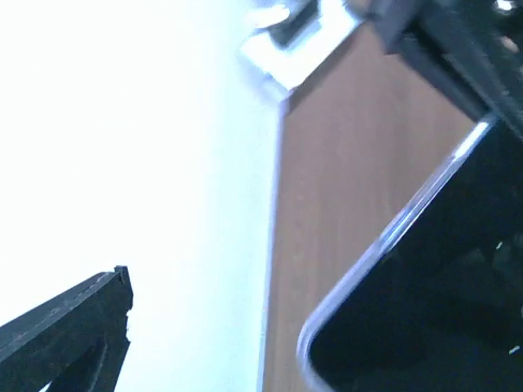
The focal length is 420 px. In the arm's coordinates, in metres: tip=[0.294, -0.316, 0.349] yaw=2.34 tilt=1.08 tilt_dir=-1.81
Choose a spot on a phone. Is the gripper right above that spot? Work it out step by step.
Phone: at (422, 319)
Where the gripper would land: (485, 301)
Error right in the picture ≈ -0.017 m
Error up in the picture ≈ -0.006 m
Picture right, in the arm's axes = (cos(yaw), sin(yaw)) = (cos(2.34), sin(2.34)) = (-0.696, 0.718)
Picture up, in the arm's axes = (-sin(yaw), cos(yaw)) = (-0.718, -0.696)
Move = error right × picture right + error up × picture up = -0.017 × (-0.696, 0.718) + (-0.006) × (-0.718, -0.696) = (0.016, -0.008) m
Goal = tip + move = (0.294, -0.316) + (0.016, -0.008) = (0.310, -0.324) m
Length of the move = √(0.016² + (-0.008)²) = 0.018 m
Lined up (within 0.02 m)? 0.018 < 0.02, so yes
